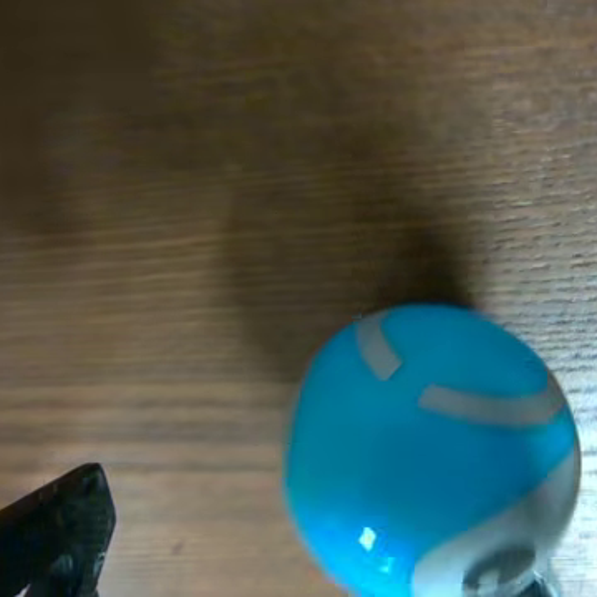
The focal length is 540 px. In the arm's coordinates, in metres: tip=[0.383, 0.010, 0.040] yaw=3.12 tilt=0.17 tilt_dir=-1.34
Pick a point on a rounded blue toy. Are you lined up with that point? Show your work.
Rounded blue toy: at (433, 453)
Spot straight below the gripper: (355, 494)
Gap right in the picture: about 0.013 m
Gap up in the picture: about 0.012 m
Picture right, in the arm's axes = (cos(yaw), sin(yaw)) = (cos(3.12), sin(3.12)) = (-1.000, 0.022)
Picture up, in the arm's axes = (-sin(yaw), cos(yaw)) = (-0.022, -1.000)
Move = gap right * picture right + gap up * picture up = 0.013 * (-1.000, 0.022) + 0.012 * (-0.022, -1.000) = (-0.013, -0.012) m
New position = tip + move = (0.383, 0.010) + (-0.013, -0.012) = (0.370, -0.002) m
Distance to move = sqrt((-0.013)^2 + (-0.012)^2) = 0.018 m
Lined up (within 0.02 m)? 0.018 < 0.02, so yes
